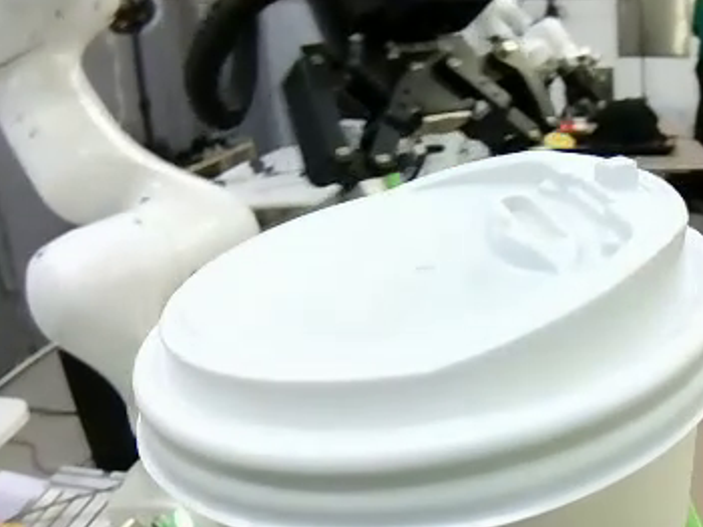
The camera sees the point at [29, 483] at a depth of 1.005 metres.
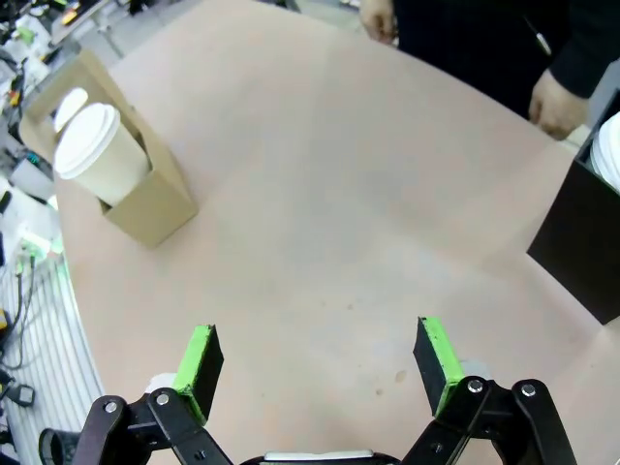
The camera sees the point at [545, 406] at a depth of 0.075 metres.
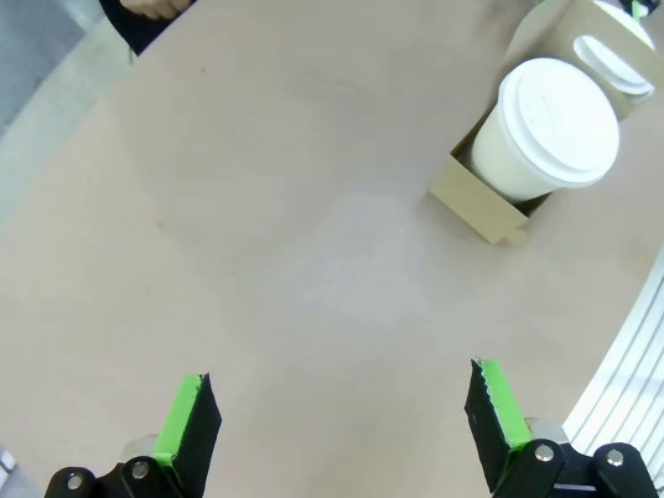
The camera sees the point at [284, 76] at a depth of 0.453 metres.
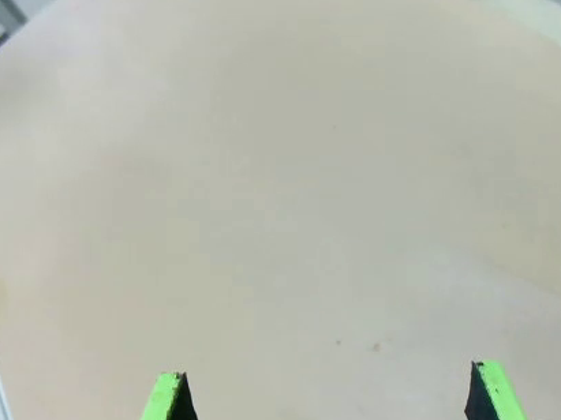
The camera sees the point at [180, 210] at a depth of 0.436 metres.
